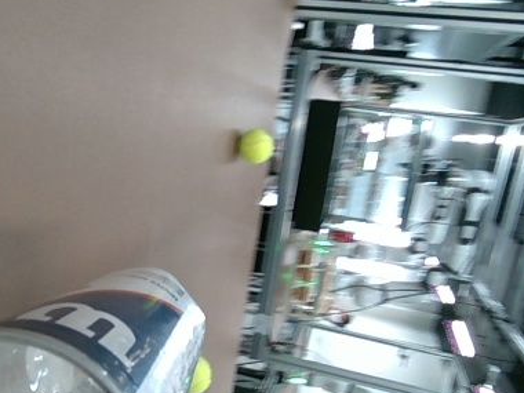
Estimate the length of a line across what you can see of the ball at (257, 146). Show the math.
Actual size ≈ 6.7 cm
Edge pixels: (239, 146), (273, 146)
Apparent size = 273 - 239 = 34 px
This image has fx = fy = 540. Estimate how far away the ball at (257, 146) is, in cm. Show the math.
Distance from the camera = focal length * actual size / apparent size = 540 * 6.7 / 34 = 106.4 cm
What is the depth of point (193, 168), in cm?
81.7
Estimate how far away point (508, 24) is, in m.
1.15
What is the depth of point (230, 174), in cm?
105.0
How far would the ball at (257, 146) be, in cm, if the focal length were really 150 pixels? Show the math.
Distance from the camera = focal length * actual size / apparent size = 150 * 6.7 / 34 = 29.6 cm
